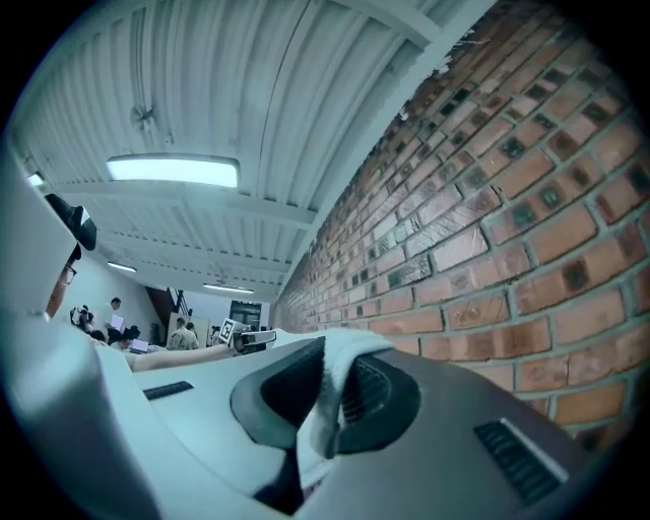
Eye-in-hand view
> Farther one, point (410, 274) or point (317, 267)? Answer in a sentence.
Point (317, 267), it's more distant.
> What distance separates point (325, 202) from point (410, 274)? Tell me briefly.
About 100.1 cm.
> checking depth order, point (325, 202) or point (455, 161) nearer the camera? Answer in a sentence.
Pretty sure it's point (455, 161).
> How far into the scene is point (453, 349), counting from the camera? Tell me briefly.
About 21.3 cm.
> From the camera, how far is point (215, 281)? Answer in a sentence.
Point (215, 281) sits about 347.7 cm away.
